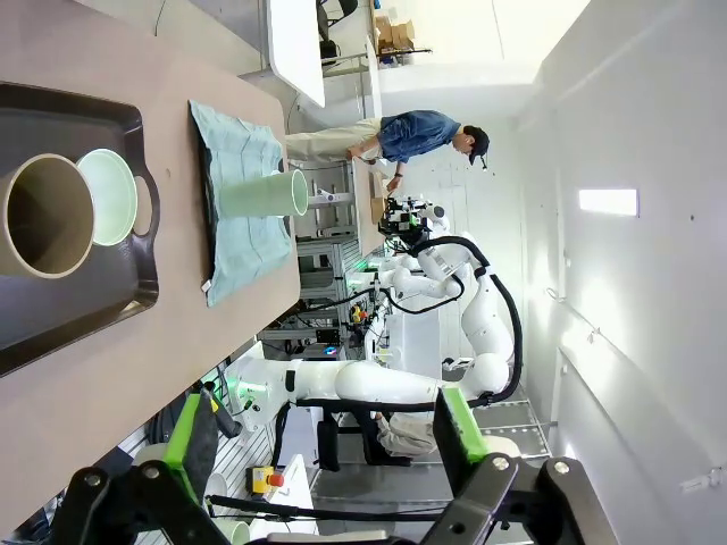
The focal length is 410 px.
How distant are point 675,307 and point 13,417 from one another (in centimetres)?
265.0

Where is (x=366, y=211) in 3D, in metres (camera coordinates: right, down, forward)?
(0.073, -0.455, 2.665)

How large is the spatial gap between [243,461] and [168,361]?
0.611m

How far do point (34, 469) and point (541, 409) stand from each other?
491.6 cm

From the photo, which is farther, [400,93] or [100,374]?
[400,93]

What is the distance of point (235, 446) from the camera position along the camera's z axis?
1.032 meters

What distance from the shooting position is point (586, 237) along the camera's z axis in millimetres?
3060

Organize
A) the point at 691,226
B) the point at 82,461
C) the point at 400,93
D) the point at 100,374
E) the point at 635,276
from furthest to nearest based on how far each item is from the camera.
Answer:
the point at 400,93, the point at 635,276, the point at 691,226, the point at 100,374, the point at 82,461

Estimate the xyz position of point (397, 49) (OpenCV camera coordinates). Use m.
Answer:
(0.432, -2.396, 3.788)

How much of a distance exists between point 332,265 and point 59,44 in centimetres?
227.3

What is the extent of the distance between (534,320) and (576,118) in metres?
2.438

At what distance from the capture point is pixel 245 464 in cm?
107.8

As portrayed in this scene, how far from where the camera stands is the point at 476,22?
3721 millimetres

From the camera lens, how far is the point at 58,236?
0.275 m

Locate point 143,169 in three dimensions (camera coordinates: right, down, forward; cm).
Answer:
(-29.8, -15.8, 51.6)

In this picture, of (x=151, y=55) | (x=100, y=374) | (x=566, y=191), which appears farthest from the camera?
(x=566, y=191)

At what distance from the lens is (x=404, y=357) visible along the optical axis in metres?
2.879

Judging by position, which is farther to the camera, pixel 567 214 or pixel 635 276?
pixel 567 214

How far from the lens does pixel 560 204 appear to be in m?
3.580

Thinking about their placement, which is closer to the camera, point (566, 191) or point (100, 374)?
point (100, 374)

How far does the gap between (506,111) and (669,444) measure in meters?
3.959

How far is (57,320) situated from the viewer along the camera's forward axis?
1.263ft

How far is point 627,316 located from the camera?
2.426 metres
